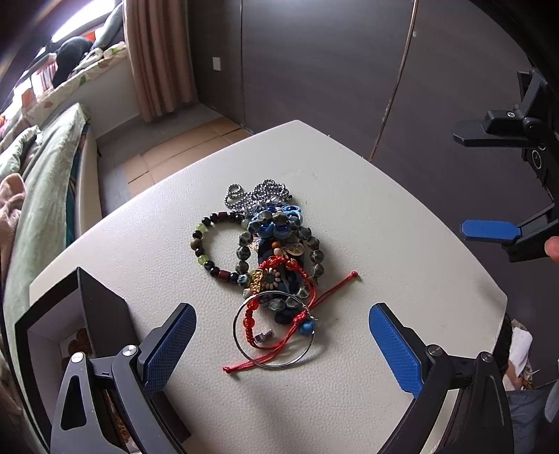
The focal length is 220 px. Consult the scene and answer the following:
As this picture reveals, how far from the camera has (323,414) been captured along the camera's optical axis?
0.332ft

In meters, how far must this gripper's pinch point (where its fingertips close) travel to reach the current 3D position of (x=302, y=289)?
0.01

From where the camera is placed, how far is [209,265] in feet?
0.48

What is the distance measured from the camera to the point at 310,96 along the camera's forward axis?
1.973 feet

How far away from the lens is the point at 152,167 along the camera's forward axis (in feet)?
2.88

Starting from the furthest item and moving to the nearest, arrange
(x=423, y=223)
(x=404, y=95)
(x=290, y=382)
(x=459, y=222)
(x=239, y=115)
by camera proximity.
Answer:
(x=239, y=115) → (x=459, y=222) → (x=404, y=95) → (x=423, y=223) → (x=290, y=382)

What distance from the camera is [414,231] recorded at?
174 millimetres

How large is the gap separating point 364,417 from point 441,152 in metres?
0.55

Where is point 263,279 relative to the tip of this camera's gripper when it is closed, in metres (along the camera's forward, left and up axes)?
(0.002, 0.011, 0.012)

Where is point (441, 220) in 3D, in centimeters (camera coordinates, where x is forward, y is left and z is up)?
(47.5, -44.7, 6.4)

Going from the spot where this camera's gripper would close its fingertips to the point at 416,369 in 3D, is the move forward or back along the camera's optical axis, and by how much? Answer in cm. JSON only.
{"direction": "back", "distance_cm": 7.4}

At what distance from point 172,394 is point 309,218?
17.2 centimetres

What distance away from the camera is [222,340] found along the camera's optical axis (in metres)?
0.13

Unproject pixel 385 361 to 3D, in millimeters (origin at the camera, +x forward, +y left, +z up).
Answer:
(119, -71, -82)

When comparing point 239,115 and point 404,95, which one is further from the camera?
point 239,115

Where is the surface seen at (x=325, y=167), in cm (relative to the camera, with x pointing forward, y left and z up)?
(21.4, -4.7, 8.0)

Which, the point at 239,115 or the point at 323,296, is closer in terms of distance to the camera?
the point at 323,296

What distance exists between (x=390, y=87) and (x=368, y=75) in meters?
0.07

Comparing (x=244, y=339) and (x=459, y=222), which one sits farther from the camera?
(x=459, y=222)

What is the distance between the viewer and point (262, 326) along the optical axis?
0.436 ft

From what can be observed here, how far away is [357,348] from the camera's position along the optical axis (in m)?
0.12

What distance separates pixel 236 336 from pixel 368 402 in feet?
0.33

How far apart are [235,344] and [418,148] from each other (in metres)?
0.57

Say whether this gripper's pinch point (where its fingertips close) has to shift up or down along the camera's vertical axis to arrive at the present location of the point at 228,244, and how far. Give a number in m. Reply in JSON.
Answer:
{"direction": "up", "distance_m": 0.034}

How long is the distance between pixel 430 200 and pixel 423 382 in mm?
583

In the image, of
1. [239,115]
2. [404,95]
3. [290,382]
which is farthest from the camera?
[239,115]

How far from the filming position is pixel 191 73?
1056 mm
